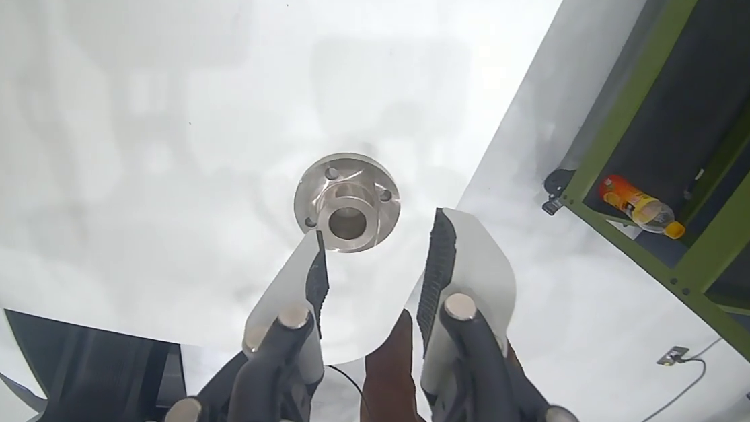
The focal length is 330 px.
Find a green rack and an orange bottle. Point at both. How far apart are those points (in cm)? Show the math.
Green rack: pixel (643, 63), depth ≈ 62.5 cm
Orange bottle: pixel (640, 209), depth ≈ 66.5 cm
Offset across the image ≈ 30.2 cm
Depth offset = 66.5 − 62.5 = 4.0 cm
Straight-line distance = √(offset across the image² + depth offset²) = √(30.2² + 4.0²) = 30.5 cm
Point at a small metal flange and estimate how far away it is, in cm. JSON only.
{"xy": [344, 213], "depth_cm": 15.6}
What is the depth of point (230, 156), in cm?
16.0
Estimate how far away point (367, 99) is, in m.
0.150
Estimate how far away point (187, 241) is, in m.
0.184
